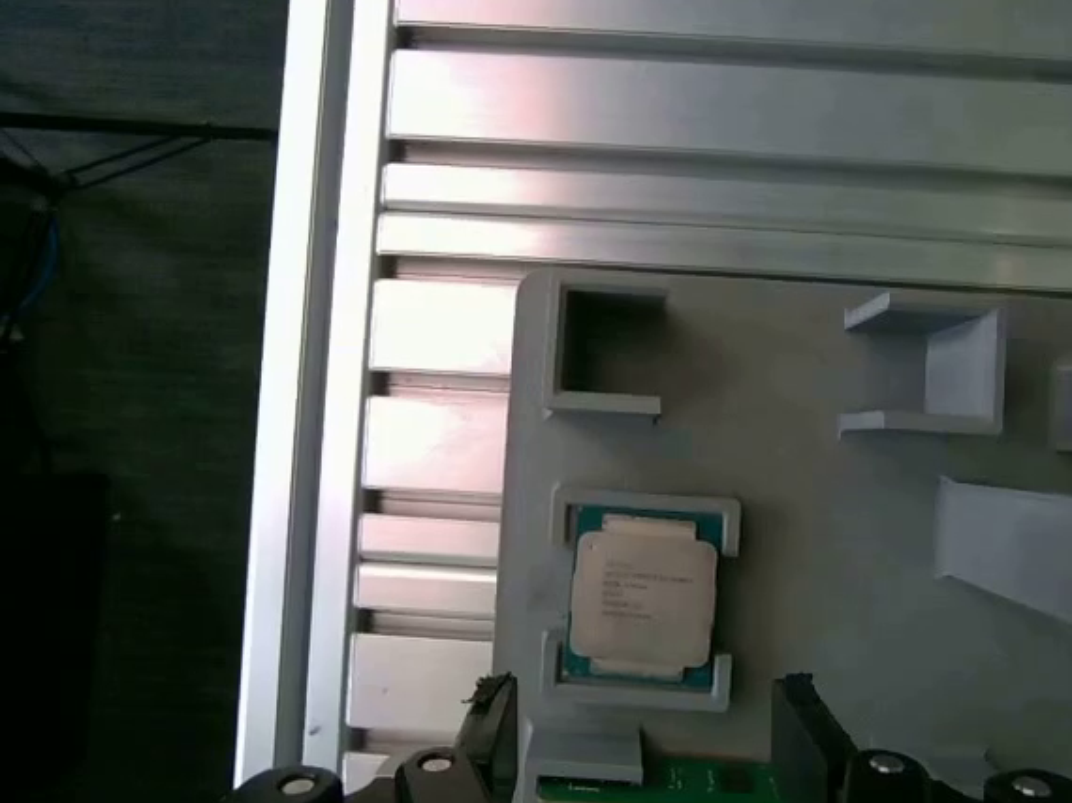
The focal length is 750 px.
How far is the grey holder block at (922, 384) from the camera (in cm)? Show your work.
Physical span ≈ 3.6 cm
Edges: (920, 431), (927, 300)
Span in the image = sqrt((927 - 920)^2 + (431 - 300)^2) = 131 px
Distance = focal length * physical span / span in the image = 750 * 3.6 / 131 = 20.6 cm
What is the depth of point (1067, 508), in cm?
17.7
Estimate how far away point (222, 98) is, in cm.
112.1
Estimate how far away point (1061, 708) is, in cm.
23.8
